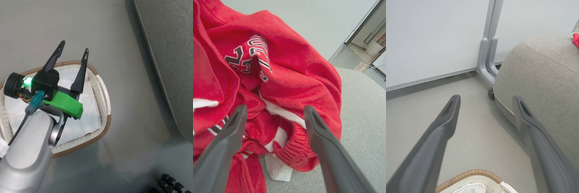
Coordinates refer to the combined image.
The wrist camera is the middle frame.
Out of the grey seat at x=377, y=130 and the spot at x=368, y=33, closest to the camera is the grey seat at x=377, y=130.
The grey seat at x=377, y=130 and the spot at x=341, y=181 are 16 inches apart.
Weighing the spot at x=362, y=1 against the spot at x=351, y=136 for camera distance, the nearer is the spot at x=351, y=136.
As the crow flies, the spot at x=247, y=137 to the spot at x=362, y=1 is 38 inches.
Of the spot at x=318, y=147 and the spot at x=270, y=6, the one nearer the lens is the spot at x=318, y=147.
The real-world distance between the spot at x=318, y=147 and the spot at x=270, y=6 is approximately 24 inches.
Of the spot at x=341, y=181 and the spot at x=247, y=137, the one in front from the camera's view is the spot at x=341, y=181.
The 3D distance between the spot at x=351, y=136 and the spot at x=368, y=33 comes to 178 inches.
